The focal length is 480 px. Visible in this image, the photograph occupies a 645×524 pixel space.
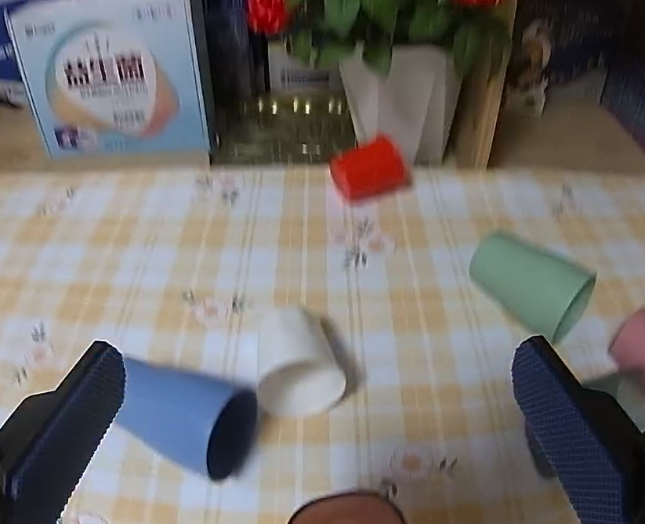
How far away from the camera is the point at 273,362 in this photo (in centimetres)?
31.7

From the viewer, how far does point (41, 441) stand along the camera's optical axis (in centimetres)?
7.2

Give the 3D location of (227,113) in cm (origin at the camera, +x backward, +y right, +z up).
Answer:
(-71.5, -14.8, 22.9)

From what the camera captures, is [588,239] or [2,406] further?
[588,239]

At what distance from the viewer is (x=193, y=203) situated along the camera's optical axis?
0.523 meters

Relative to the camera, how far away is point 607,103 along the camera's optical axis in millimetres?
749

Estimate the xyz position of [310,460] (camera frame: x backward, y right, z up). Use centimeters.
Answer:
(-32.5, -0.8, -14.2)

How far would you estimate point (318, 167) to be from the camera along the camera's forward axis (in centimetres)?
57.3

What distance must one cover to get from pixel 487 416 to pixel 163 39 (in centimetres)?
54.0

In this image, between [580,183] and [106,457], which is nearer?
[106,457]

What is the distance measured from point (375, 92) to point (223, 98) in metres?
0.308

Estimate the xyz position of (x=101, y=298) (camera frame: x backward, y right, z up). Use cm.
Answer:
(-42.4, -20.9, -3.9)

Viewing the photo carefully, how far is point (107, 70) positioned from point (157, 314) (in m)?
0.353

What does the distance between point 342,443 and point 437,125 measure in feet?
1.269

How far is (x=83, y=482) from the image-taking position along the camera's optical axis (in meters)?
0.299

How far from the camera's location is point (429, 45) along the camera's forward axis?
0.446m

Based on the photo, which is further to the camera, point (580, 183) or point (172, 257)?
point (580, 183)

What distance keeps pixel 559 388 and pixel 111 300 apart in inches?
16.39

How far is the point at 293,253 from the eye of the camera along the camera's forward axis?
1.545 feet

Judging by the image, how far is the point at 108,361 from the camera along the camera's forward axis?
3.95 inches

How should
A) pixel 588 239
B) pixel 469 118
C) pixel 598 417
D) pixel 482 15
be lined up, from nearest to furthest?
pixel 598 417, pixel 482 15, pixel 588 239, pixel 469 118

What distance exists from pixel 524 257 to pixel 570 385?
32.1cm

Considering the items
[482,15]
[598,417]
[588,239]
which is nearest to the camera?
[598,417]
